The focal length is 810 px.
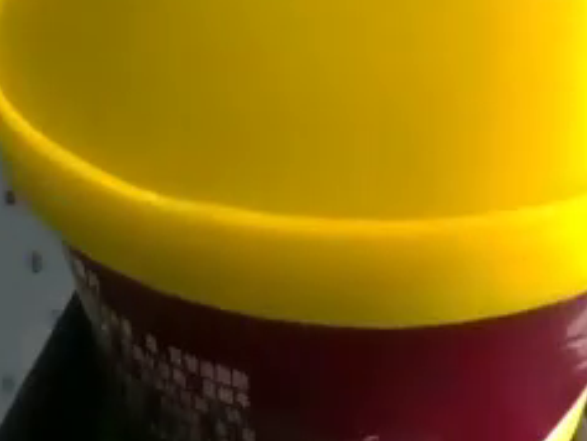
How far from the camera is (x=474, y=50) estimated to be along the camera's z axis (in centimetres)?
6.3

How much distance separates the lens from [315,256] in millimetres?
51

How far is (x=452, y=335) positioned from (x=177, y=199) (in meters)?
0.02

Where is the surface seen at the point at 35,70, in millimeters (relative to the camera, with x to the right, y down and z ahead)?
(-20, -11, 63)

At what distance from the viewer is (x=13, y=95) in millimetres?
61

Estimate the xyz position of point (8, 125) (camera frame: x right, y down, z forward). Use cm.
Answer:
(-2.1, -0.7, 5.9)

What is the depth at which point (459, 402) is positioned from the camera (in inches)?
2.41

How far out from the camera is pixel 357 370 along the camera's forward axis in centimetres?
5.8

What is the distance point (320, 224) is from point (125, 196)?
1.3cm

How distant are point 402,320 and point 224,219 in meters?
0.01

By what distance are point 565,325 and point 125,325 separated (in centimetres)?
3.4

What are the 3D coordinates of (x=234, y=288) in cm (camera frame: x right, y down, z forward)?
(-0.4, 0.5, 5.4)

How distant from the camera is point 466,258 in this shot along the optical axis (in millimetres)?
51

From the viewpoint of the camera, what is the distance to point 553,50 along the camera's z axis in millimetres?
63

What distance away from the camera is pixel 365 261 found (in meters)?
0.05

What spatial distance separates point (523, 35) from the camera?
64 mm
